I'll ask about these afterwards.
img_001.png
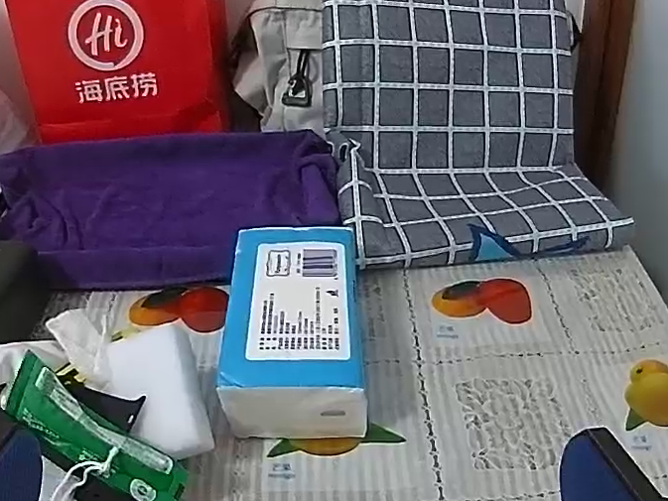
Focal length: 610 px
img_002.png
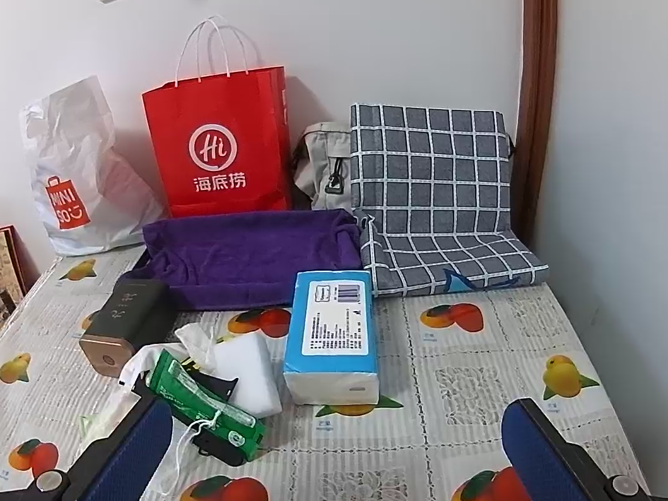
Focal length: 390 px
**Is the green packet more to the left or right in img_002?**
left

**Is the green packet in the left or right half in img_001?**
left

